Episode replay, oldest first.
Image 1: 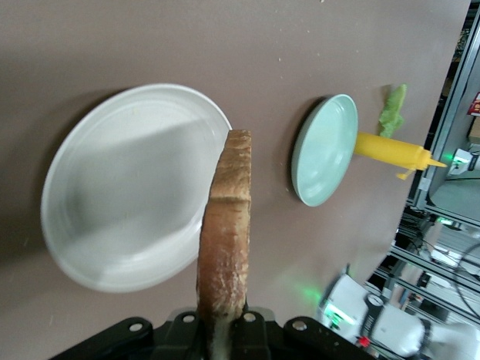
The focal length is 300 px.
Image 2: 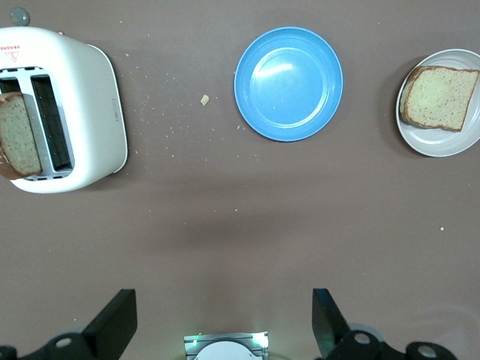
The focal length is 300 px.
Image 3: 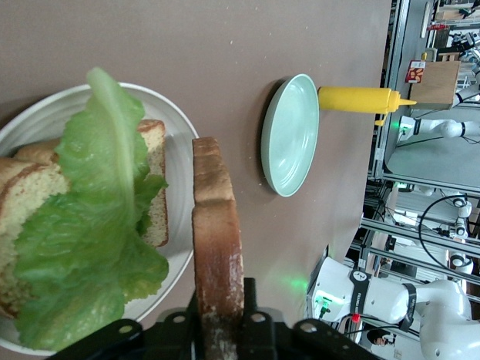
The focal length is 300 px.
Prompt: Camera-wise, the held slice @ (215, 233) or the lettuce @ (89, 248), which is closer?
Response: held slice

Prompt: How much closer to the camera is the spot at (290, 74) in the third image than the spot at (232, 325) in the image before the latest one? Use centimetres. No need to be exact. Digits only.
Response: 18

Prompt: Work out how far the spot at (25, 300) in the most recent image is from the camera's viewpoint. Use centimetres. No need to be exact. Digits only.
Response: 17

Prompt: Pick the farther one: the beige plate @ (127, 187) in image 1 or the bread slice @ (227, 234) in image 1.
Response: beige plate

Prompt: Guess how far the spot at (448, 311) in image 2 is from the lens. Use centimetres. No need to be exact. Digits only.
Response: 70

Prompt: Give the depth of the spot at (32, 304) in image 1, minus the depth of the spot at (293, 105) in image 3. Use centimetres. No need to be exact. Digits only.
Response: -25

